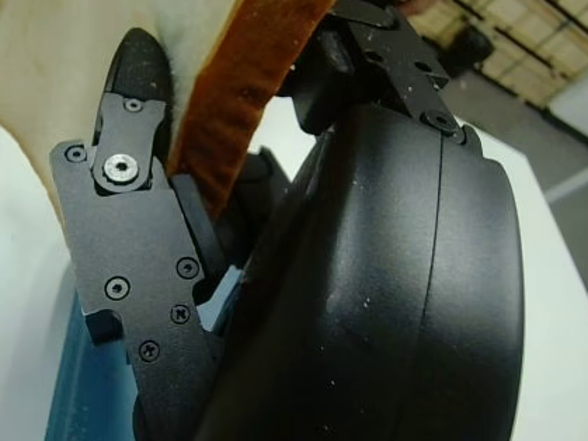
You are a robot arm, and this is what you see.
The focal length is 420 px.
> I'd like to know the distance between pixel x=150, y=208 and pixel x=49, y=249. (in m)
0.148 meters.
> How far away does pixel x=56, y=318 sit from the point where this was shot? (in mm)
177 millimeters.
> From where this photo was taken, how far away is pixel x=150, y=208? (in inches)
2.9 inches.
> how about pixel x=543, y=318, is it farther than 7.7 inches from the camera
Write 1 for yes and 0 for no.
1
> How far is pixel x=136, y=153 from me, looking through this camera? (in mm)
78 millimeters.
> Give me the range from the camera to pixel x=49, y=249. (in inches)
7.5 inches.
